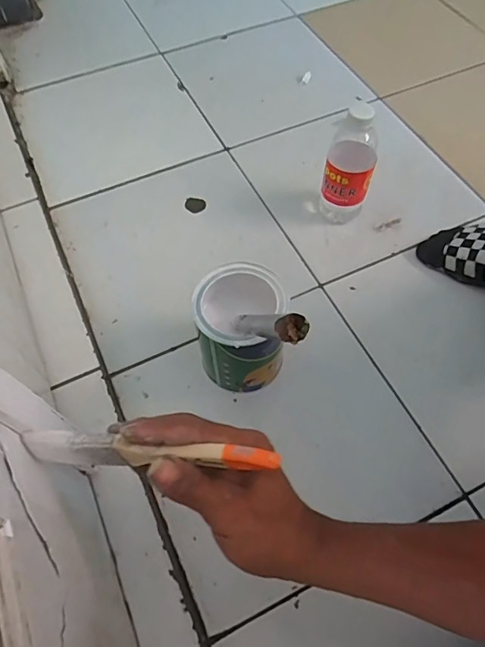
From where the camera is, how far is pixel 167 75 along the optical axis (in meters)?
0.872

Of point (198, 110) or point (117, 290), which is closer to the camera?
point (117, 290)

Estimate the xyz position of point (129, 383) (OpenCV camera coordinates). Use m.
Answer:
(-0.136, 0.073, 0.565)

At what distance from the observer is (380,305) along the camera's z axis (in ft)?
2.002

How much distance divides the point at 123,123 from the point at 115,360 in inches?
19.57

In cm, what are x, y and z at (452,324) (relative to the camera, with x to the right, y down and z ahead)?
(27.0, 0.1, 59.9)

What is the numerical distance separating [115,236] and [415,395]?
461 mm

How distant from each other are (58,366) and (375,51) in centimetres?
104.6

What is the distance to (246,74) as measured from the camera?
2.848ft

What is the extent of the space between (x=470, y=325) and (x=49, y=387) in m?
0.522

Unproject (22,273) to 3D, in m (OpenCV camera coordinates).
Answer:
(-0.294, -0.067, 0.623)

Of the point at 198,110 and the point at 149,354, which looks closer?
the point at 149,354

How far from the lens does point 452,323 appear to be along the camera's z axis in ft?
1.967

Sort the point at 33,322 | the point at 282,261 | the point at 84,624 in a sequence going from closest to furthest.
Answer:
1. the point at 84,624
2. the point at 33,322
3. the point at 282,261

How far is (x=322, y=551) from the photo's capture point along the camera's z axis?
11.78 inches

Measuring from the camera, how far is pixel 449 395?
0.560 m

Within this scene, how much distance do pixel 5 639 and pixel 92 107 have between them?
0.834 metres

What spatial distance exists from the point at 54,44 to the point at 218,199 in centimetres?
58.3

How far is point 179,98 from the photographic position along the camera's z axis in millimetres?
845

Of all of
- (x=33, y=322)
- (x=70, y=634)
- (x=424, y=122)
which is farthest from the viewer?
(x=424, y=122)

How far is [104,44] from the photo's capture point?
962 mm

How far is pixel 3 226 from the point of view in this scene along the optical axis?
65.5cm
